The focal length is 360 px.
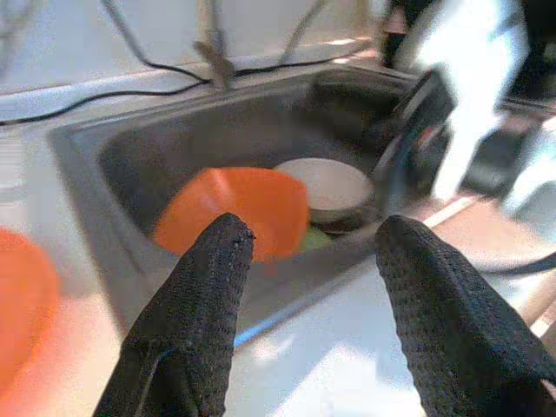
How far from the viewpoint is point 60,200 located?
0.315 meters

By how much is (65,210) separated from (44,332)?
14.6 cm

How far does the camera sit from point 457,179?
7.48 inches

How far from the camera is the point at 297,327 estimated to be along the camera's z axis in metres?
0.194

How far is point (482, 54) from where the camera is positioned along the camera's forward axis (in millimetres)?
159

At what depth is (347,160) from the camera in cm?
64.2

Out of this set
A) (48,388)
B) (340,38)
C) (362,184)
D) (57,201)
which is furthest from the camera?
(340,38)

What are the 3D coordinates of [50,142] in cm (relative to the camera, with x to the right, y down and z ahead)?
(-28.0, -8.2, 41.9)

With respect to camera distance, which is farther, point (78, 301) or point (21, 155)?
point (21, 155)

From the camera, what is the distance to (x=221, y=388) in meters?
0.071

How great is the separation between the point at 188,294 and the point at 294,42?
696mm

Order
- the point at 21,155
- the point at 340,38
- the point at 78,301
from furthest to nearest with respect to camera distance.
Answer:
the point at 340,38 > the point at 21,155 > the point at 78,301

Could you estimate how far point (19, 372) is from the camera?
0.549 feet

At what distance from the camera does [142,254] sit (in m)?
0.247

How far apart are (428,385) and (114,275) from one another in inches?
8.45

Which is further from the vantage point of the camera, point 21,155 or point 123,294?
point 21,155

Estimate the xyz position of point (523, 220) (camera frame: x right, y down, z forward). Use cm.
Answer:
(12.9, 0.5, 18.5)

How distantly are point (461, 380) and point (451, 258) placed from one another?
0.082 feet

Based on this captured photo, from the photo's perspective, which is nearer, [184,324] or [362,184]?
[184,324]

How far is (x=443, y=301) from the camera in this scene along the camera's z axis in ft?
0.220

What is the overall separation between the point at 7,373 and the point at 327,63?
0.709m

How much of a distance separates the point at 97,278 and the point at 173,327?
0.200 metres

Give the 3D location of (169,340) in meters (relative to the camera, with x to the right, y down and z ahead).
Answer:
(-0.019, 0.022, 0.060)
